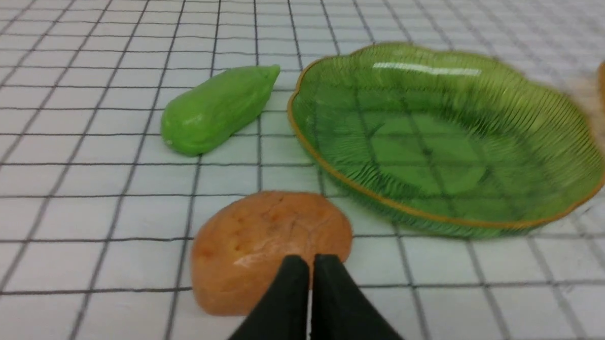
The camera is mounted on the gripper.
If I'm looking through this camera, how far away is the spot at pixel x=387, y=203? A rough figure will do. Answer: 291 millimetres
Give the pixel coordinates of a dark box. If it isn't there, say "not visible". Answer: not visible
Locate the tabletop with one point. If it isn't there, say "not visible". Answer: x=51, y=223
